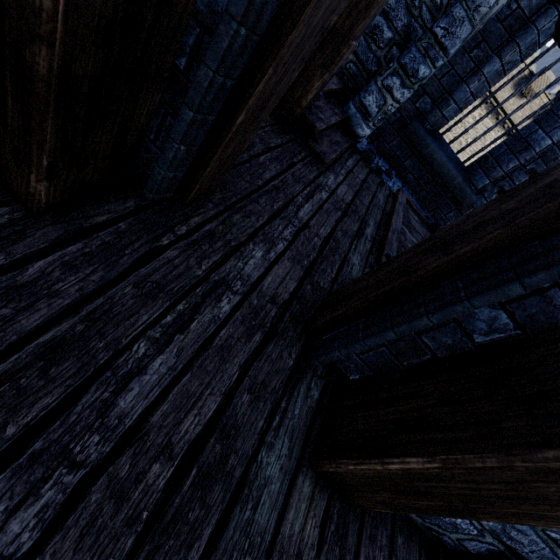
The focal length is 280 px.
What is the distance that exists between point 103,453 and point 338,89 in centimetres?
479

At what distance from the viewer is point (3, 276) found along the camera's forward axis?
1028mm

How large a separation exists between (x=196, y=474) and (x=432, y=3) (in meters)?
5.39

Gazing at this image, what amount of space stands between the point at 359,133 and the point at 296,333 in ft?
12.7

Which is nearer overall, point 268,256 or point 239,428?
point 239,428

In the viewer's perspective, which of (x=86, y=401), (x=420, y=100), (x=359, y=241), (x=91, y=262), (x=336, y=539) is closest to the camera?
(x=86, y=401)

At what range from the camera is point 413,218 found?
4.61m

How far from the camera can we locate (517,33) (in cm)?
403

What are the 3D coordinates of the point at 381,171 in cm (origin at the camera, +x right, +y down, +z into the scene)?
(175, -188, 482)

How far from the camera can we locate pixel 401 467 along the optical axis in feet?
3.62

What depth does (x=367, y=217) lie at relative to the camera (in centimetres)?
357

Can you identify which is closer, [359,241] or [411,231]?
[359,241]

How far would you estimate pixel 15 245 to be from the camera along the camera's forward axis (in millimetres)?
1094

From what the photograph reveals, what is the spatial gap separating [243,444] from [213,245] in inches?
43.3

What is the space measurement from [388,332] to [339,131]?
3.92 metres

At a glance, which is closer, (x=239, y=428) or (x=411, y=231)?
(x=239, y=428)

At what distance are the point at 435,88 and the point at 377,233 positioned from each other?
10.4ft

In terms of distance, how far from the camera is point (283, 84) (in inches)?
52.0

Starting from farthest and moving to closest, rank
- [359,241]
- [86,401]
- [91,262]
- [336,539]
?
[359,241], [336,539], [91,262], [86,401]

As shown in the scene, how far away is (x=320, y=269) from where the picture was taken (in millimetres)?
2352

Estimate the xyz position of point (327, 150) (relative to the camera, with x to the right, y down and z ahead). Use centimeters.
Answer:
(61, -166, 358)

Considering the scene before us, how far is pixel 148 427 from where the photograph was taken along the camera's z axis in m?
1.09

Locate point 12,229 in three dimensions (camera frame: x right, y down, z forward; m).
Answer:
(-1.06, -0.20, 1.11)
